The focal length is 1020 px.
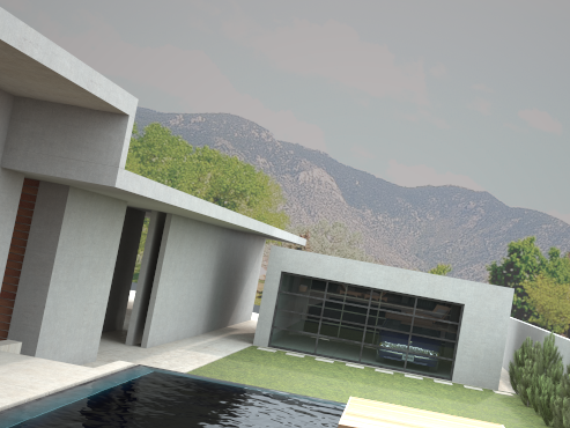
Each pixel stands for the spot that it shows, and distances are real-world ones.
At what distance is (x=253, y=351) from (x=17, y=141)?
1458cm

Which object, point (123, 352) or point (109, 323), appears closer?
point (123, 352)

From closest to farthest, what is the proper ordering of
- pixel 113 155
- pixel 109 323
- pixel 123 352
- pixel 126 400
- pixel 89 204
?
pixel 126 400
pixel 113 155
pixel 89 204
pixel 123 352
pixel 109 323

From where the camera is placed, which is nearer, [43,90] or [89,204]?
[43,90]

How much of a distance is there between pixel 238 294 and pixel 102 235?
16507 millimetres

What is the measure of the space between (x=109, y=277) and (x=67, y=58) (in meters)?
8.84

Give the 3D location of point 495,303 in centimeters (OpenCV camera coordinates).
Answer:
(575, 245, 2774)

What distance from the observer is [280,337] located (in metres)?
28.5

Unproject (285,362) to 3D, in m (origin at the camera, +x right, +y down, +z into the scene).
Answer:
(0.02, 3.61, 25.12)

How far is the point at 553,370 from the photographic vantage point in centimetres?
2135

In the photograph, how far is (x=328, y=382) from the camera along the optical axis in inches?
883

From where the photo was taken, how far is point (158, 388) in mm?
12971

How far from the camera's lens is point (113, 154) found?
42.5 feet

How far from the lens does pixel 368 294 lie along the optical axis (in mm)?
28303

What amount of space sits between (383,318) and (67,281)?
523 inches

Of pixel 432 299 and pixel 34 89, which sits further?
pixel 432 299

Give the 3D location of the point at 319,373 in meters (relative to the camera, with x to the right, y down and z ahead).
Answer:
(0.82, 3.71, 24.06)

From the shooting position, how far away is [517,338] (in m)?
33.6

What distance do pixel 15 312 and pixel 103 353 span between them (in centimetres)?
477

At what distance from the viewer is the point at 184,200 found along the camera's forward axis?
1690cm

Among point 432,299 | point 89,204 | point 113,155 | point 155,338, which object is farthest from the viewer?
point 432,299

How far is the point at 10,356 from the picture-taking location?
13.4 meters

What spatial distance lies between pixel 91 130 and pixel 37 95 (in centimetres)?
80
